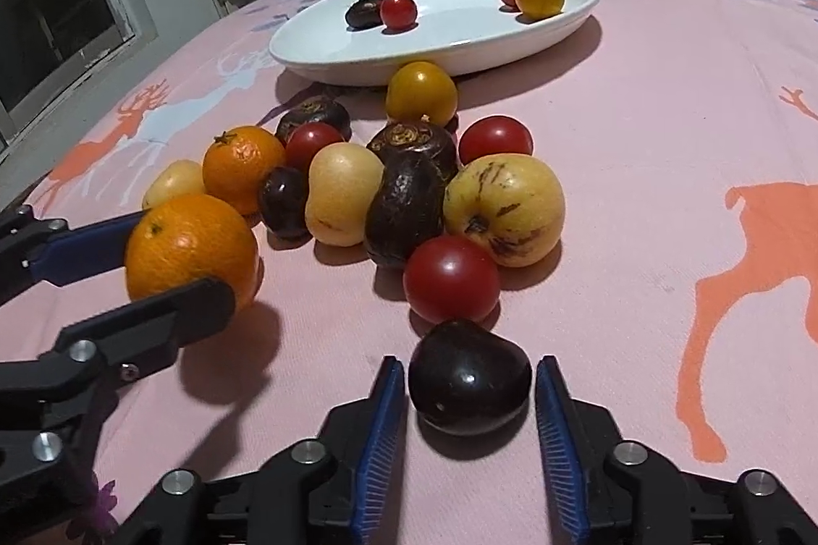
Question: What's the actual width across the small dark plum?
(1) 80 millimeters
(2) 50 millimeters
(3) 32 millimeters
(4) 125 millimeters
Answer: 3

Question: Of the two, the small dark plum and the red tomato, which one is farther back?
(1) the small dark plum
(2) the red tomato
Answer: 2

